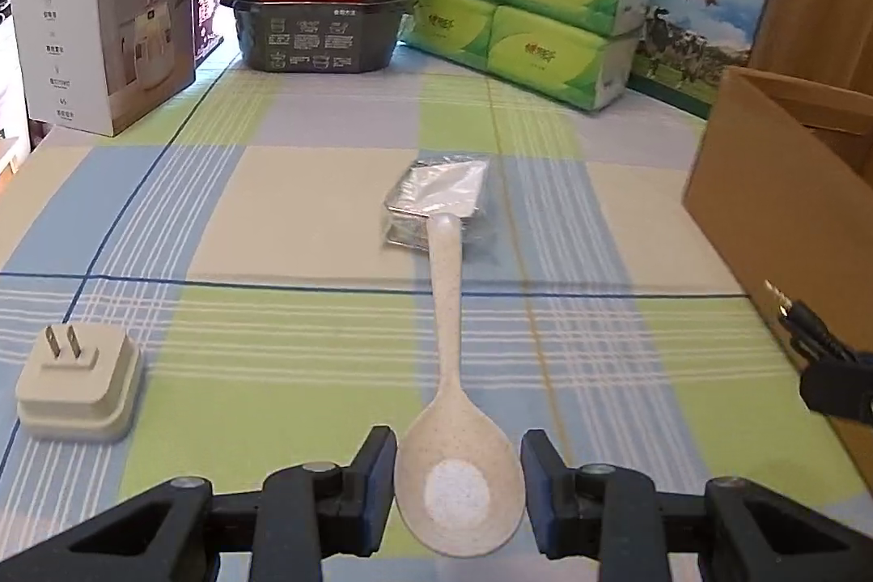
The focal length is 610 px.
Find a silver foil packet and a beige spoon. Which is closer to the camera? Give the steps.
Silver foil packet: pixel (434, 184), depth ≈ 39.5 cm
Beige spoon: pixel (457, 476), depth ≈ 14.8 cm
Compare the depths: 14.8 < 39.5
Closer: beige spoon
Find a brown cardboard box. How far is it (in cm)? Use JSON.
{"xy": [821, 191], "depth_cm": 31.4}
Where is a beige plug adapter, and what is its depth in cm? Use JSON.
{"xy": [79, 378], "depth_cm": 24.8}
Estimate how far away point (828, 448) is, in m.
0.303
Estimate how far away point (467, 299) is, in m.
0.369
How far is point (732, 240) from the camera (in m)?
0.414
